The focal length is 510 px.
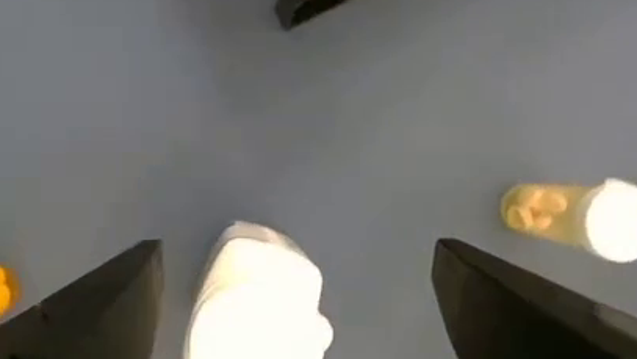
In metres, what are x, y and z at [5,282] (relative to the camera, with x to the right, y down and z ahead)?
(-0.132, 0.044, 0.198)

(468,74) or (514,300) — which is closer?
(514,300)

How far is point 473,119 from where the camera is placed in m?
0.24

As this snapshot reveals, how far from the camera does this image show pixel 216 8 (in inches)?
8.53

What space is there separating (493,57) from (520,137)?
0.124 ft

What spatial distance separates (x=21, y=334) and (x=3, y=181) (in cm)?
17.4

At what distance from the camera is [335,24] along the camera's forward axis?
22.6 centimetres

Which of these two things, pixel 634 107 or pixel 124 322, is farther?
pixel 634 107

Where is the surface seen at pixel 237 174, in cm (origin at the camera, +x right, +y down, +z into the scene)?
(-3.6, -0.2, 22.0)

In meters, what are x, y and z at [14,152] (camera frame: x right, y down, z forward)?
(-0.131, -0.012, 0.204)

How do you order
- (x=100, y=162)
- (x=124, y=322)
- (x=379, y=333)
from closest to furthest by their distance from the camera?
(x=124, y=322) < (x=100, y=162) < (x=379, y=333)

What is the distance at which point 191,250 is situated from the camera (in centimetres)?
21.8

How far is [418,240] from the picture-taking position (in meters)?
0.23

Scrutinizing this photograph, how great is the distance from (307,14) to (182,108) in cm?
6.8

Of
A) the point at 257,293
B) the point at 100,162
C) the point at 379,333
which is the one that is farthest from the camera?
the point at 379,333

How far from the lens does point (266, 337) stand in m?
0.14

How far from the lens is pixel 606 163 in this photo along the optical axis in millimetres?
247

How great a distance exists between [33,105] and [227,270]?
12.4 centimetres

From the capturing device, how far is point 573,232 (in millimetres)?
192

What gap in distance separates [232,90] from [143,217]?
0.07 meters

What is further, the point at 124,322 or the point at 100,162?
the point at 100,162

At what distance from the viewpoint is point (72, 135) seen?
208 mm

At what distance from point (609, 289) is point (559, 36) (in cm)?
11.8
